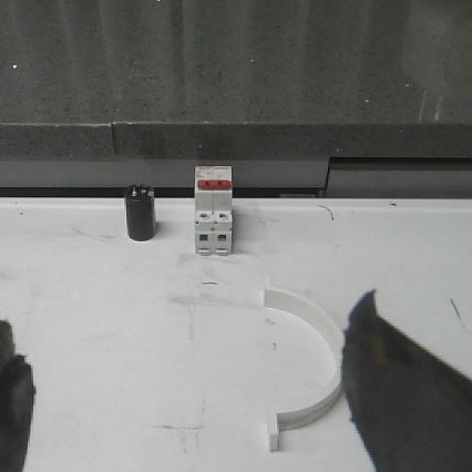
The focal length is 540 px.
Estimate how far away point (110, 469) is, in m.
0.365
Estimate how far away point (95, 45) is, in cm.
73.8
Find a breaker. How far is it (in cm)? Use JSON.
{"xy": [213, 180], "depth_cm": 50.7}
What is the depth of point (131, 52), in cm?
71.3
